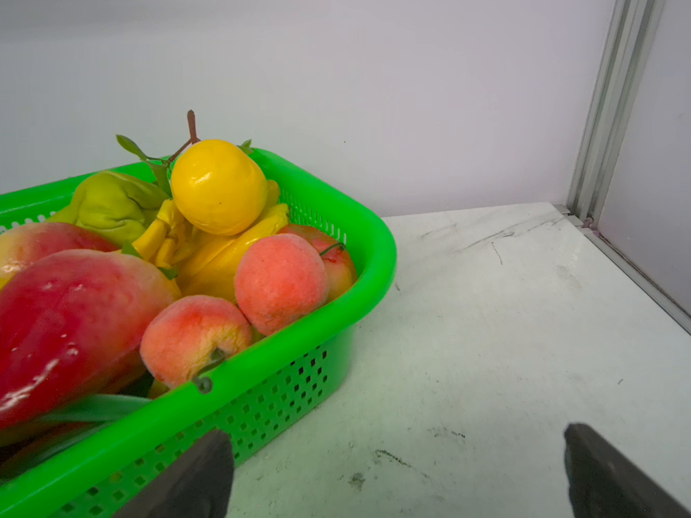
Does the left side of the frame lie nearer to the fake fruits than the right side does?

Yes.

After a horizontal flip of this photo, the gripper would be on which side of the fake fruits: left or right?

Left.

